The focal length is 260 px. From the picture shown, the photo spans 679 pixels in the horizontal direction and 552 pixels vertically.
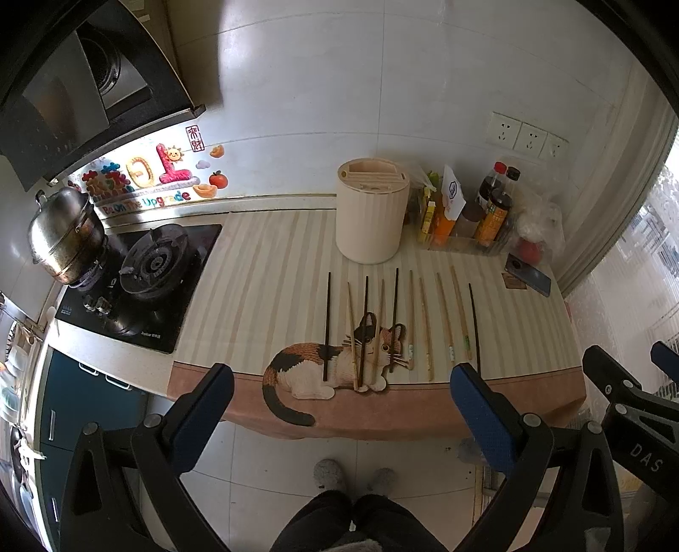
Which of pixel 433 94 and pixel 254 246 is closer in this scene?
pixel 433 94

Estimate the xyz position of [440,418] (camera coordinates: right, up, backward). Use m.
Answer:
(0.151, -0.212, -0.373)

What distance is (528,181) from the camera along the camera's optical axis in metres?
0.51

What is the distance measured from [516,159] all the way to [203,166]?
77.2 centimetres

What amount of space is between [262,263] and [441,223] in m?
0.39

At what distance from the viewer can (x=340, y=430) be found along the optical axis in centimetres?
36.5

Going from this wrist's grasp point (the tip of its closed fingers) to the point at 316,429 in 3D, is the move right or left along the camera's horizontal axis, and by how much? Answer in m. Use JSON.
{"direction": "left", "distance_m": 0.050}

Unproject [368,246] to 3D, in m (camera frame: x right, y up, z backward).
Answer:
(0.039, 0.083, -0.493)

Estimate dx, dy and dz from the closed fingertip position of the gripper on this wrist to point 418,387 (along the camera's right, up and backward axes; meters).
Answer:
(0.117, -0.129, -0.271)

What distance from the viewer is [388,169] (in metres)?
0.44

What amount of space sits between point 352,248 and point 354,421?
0.31 metres

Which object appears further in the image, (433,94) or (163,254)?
(163,254)

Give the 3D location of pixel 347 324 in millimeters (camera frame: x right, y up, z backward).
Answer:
(-2, -62, -465)

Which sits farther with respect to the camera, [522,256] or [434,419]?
[522,256]

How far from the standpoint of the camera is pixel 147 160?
0.48 metres

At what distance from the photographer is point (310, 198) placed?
611mm

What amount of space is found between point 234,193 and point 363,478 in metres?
1.11

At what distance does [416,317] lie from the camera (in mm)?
474

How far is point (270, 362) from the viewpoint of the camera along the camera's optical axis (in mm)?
422

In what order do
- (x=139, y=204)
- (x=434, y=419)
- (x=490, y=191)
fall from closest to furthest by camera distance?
(x=434, y=419) → (x=490, y=191) → (x=139, y=204)

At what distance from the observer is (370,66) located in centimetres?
36.1

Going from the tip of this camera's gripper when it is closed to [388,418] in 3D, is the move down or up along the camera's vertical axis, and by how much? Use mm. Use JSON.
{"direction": "down", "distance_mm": 169}

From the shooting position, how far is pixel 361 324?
18.25 inches

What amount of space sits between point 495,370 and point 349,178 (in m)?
0.44

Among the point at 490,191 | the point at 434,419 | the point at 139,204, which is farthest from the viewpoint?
the point at 139,204

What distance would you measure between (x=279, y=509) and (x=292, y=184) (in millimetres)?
1182

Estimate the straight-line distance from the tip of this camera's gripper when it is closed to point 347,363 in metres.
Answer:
0.31
